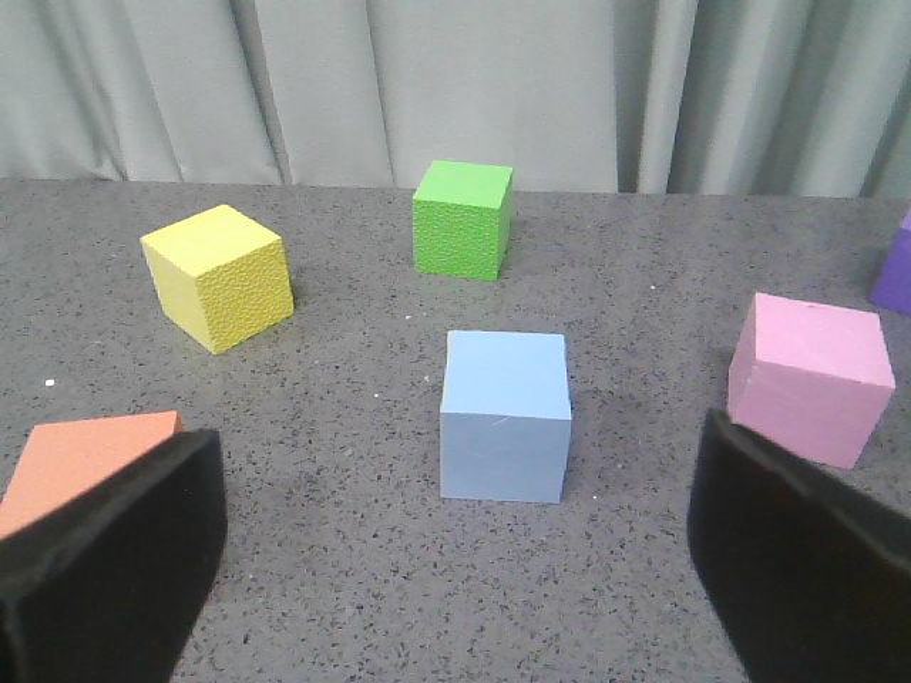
the deeper blue block at 506,416 physical width (centimetres)	5.8
longest side of the deeper blue block at 506,416 (centimetres)	8.3
estimated depth of the pink cube at 812,377 (centimetres)	33.9
the green cube at 463,216 depth (centimetres)	47.1
